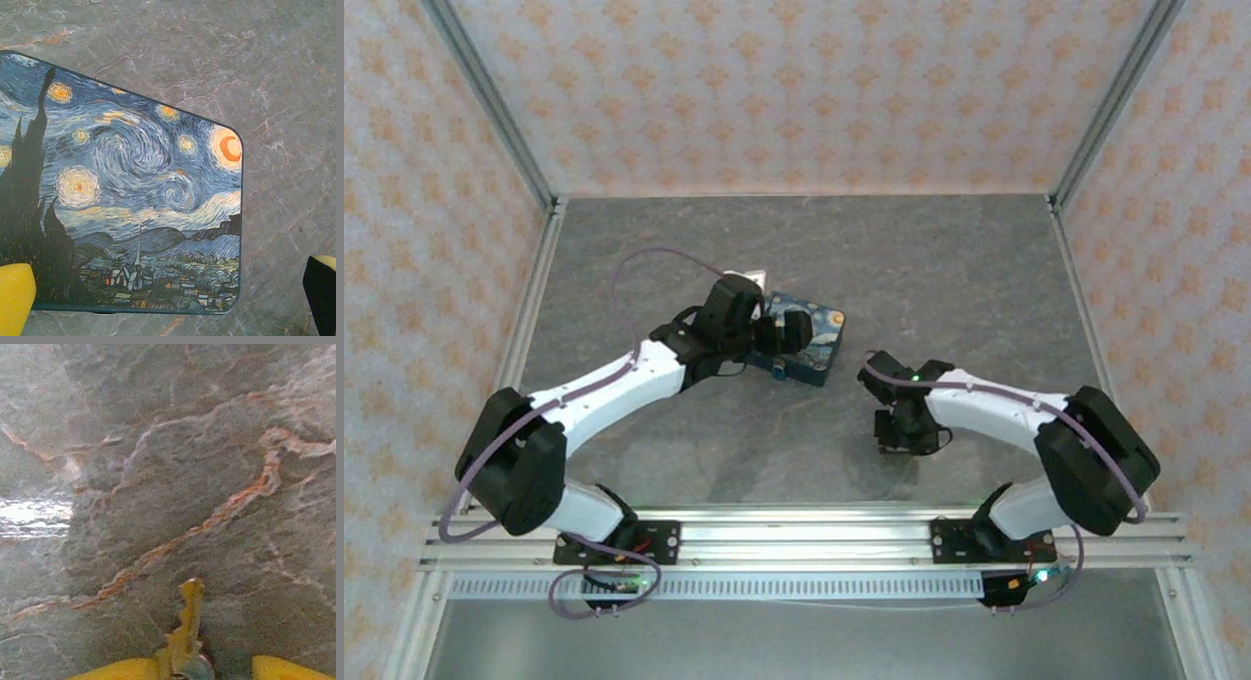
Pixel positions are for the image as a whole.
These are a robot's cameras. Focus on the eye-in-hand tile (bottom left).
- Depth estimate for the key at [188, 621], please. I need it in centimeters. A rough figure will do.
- Looks like 9 cm.
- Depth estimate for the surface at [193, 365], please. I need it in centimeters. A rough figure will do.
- Looks like 7 cm.
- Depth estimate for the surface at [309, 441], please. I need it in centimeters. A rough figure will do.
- Looks like 7 cm.
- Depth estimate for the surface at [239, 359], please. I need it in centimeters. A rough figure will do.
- Looks like 6 cm.
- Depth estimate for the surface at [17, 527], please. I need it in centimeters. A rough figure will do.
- Looks like 8 cm.
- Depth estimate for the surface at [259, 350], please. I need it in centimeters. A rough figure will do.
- Looks like 6 cm.
